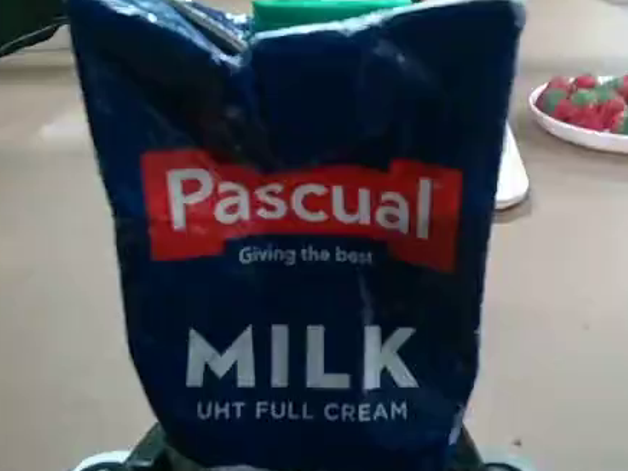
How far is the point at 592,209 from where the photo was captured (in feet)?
1.378

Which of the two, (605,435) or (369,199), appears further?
(605,435)

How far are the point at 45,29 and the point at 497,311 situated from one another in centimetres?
107.7

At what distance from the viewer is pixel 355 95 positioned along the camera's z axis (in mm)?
78

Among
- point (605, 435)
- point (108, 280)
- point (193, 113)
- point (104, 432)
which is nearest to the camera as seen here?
point (193, 113)

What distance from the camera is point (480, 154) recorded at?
0.080 meters

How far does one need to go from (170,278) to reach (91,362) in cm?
26.7

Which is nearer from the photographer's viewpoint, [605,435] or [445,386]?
[445,386]

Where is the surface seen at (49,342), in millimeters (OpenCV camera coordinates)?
(-157, 63, 344)

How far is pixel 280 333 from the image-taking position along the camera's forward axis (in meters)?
0.090

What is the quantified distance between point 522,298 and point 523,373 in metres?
0.063

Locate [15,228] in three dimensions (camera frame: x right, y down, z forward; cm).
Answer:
(-24.2, -0.6, 46.8)

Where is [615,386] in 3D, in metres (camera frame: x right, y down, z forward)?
(0.154, 0.077, 0.276)

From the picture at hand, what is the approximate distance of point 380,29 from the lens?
0.247 ft

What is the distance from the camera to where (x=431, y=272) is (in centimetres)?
8.6

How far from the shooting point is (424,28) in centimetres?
7.5

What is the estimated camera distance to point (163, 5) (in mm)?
79

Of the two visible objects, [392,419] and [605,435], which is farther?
[605,435]

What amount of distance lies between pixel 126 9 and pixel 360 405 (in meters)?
0.070

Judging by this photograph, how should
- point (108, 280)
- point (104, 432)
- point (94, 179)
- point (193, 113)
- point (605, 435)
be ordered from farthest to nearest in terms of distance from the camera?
1. point (94, 179)
2. point (108, 280)
3. point (104, 432)
4. point (605, 435)
5. point (193, 113)

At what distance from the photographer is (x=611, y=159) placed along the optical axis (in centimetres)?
48.8

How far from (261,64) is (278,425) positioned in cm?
5.8

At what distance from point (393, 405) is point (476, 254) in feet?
0.095
